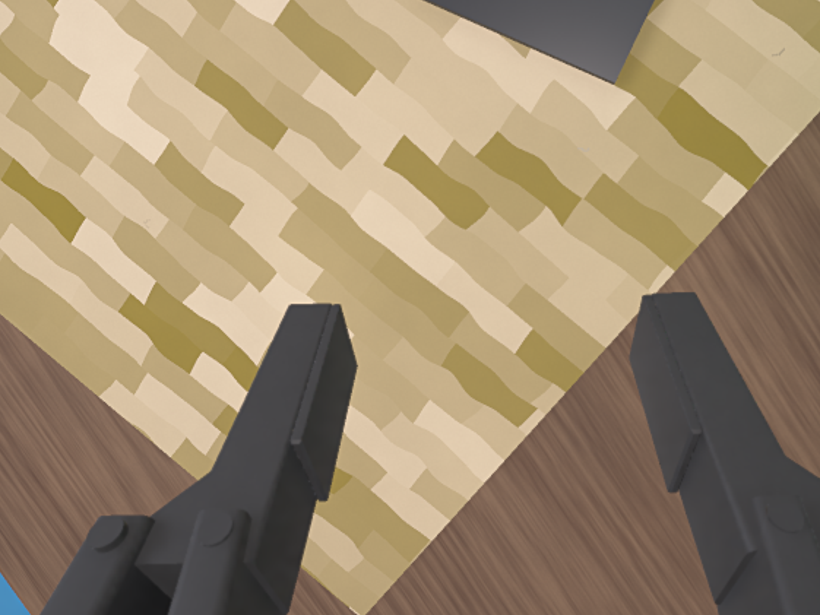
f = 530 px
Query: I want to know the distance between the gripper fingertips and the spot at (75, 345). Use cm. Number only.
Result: 19.0
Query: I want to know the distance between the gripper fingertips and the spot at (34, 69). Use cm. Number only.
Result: 20.9
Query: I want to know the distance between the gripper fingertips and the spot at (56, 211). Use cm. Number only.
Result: 19.2
